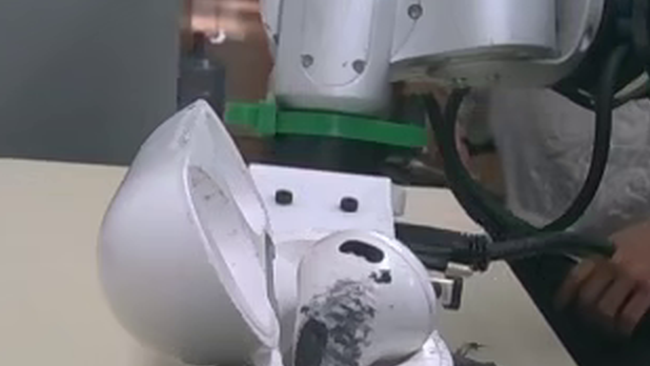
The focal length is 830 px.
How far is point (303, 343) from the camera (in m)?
0.083
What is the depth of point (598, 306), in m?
0.847
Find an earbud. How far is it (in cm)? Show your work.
Position in the image: (367, 293)
Edge pixels: (299, 306), (434, 306)
Size in pixels = 434 − 299 = 135 px
Real size ≈ 1.3 cm
Distance from the camera = focal length × real size ÷ size in pixels = 830 × 1.3 ÷ 135 = 8.0 cm
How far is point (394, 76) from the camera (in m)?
0.283
